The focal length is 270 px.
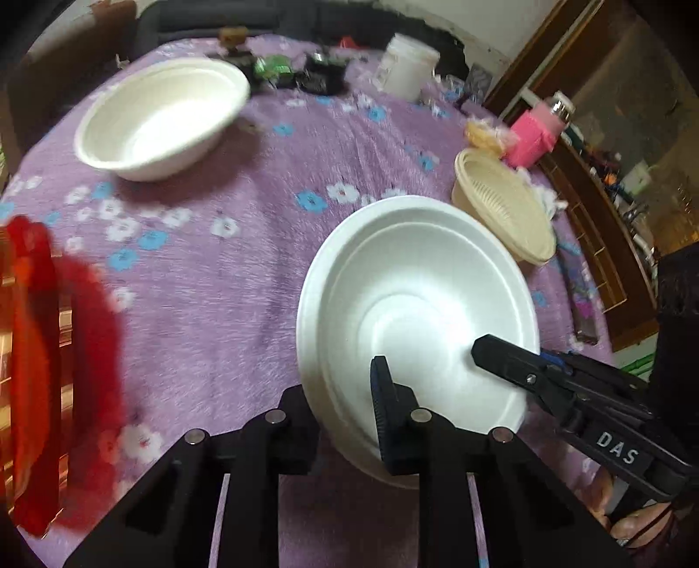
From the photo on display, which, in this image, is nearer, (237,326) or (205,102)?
(237,326)

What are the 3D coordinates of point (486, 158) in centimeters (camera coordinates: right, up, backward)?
(15.9, 15.7, -25.2)

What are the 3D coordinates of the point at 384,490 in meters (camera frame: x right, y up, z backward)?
(0.022, -0.118, -0.129)

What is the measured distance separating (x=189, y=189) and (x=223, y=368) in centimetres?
13.6

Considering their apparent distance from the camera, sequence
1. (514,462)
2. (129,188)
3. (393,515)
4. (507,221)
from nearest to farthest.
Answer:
(514,462) → (393,515) → (129,188) → (507,221)

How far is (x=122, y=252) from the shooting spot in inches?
5.19

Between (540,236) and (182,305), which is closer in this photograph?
(182,305)

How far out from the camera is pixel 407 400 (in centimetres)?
8.9

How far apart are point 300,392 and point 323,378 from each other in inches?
0.49

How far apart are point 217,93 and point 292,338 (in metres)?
0.216

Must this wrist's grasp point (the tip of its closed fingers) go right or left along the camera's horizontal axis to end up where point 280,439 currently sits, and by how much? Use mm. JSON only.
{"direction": "left", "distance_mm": 20}

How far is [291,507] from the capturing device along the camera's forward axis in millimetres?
109

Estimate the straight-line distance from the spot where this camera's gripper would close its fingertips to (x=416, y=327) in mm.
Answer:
45

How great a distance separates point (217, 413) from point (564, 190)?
3.970 ft

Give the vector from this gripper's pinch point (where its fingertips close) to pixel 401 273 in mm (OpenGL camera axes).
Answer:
(29, 46, -11)

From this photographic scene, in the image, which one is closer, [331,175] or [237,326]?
[237,326]

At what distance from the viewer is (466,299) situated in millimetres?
150

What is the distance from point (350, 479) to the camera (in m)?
0.127

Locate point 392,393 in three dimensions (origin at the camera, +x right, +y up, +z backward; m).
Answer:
(0.016, -0.036, -0.092)

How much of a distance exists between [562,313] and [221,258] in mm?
374

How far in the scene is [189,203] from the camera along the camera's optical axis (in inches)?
6.42

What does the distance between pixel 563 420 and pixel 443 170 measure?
0.291 metres

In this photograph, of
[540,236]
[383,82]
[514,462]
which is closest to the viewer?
[514,462]

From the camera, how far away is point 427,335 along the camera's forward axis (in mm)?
148

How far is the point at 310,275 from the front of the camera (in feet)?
0.317

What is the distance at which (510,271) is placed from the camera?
5.11 inches

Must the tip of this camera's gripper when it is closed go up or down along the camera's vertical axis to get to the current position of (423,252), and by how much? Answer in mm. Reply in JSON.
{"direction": "up", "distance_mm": 57}
